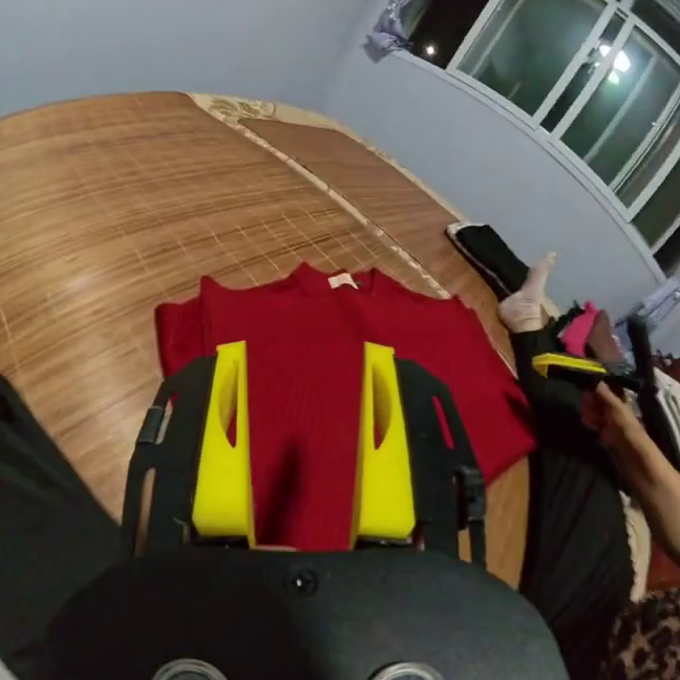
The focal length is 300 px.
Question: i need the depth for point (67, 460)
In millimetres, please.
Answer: Somewhere near 184 millimetres.

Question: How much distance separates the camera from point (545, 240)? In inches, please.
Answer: 70.9 inches.

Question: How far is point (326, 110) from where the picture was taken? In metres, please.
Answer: I'd say 2.231 metres.

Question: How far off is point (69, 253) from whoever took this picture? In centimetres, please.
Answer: It's roughly 30.2 centimetres from the lens.

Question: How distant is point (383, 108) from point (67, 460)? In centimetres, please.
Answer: They're about 279.7 centimetres apart.

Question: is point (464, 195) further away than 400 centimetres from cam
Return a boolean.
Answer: false

